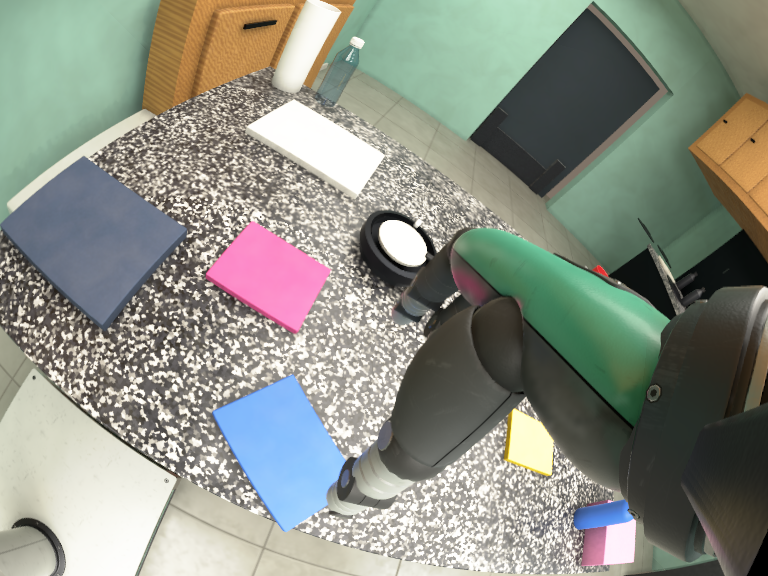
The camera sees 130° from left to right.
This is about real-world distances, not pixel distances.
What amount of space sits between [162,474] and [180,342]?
0.523 metres

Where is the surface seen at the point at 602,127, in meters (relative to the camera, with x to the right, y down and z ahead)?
(2.478, -1.820, 2.962)

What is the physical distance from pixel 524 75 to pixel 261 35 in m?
3.007

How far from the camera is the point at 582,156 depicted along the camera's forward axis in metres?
3.292

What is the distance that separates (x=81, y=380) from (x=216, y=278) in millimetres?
195

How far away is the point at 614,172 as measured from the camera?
3.073 m

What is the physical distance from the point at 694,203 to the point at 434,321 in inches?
189.01

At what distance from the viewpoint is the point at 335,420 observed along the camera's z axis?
359 millimetres

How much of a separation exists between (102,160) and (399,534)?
0.637 metres

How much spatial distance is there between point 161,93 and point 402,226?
1.080 meters

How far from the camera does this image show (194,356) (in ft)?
1.023

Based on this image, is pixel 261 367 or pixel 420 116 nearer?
pixel 261 367

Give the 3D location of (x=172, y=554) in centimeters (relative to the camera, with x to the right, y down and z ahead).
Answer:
(-62.6, 78.9, 63.4)

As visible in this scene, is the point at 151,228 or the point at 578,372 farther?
the point at 151,228

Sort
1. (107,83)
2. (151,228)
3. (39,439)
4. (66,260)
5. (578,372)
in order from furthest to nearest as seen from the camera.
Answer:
(107,83), (39,439), (151,228), (66,260), (578,372)

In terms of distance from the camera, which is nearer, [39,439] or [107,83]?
[39,439]

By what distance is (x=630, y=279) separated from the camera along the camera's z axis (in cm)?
213.1

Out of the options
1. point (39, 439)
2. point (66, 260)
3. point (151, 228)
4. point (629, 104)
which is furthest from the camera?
point (629, 104)

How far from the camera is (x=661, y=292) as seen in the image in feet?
5.892

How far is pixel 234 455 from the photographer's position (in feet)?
0.919

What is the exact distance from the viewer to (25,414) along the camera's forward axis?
41.9 cm

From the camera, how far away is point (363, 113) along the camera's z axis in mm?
2546

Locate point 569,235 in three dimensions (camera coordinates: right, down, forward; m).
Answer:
(2.298, -0.650, 3.712)
